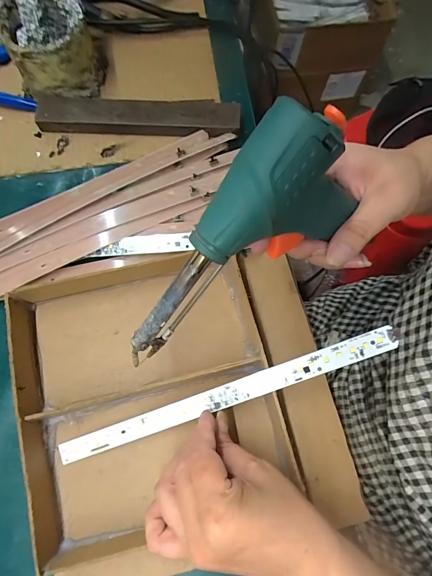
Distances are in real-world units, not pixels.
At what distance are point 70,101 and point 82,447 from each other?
34.1 centimetres

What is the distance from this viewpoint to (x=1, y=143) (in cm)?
36.0

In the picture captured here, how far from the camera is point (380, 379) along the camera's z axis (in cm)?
28.8

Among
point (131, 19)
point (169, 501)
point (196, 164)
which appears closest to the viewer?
point (169, 501)

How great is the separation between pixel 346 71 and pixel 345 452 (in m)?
1.192

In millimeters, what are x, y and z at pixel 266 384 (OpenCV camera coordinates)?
(39, 77, 251)

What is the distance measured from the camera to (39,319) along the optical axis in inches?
11.81

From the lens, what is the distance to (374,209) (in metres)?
0.218

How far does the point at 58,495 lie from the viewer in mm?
252

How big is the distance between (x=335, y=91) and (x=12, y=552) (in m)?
1.353

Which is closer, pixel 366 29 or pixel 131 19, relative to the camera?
pixel 131 19

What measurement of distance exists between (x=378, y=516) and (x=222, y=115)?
0.432 meters

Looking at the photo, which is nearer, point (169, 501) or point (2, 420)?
point (169, 501)

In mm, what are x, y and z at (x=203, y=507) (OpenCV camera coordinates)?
(-7, 129, 176)

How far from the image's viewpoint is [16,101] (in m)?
0.370

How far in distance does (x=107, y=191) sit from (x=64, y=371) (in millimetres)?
175

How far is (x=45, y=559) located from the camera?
21.7cm

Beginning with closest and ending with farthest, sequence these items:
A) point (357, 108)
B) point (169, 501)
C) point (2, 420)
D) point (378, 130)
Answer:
point (169, 501)
point (2, 420)
point (378, 130)
point (357, 108)

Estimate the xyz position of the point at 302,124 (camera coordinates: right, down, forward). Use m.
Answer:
(0.040, -0.074, 0.163)

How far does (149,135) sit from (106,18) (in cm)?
15.2

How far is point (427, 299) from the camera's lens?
0.236 meters

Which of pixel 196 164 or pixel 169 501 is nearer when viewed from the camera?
pixel 169 501

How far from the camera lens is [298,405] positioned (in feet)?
0.914
